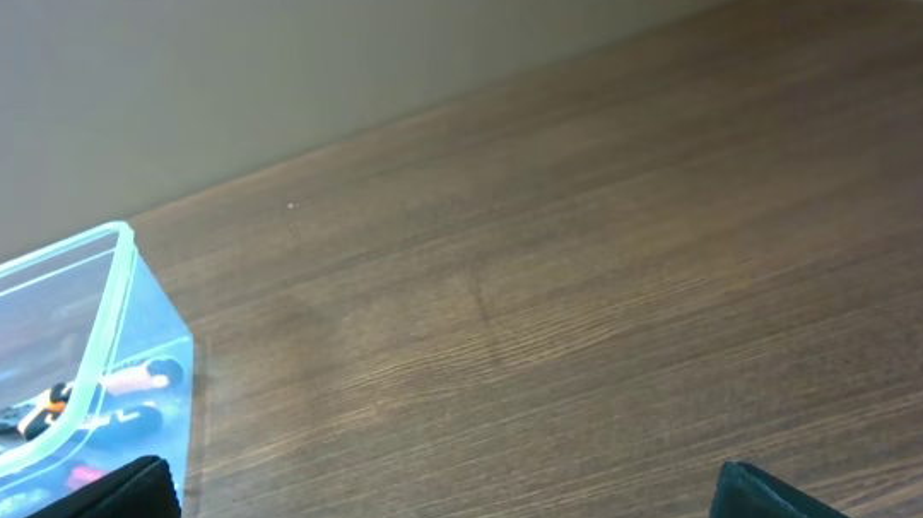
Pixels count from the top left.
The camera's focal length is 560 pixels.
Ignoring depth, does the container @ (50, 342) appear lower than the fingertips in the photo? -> No.
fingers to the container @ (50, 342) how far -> I'd put it at 15.2 inches.
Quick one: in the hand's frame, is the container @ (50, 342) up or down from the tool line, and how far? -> Shift 4.7 inches down.
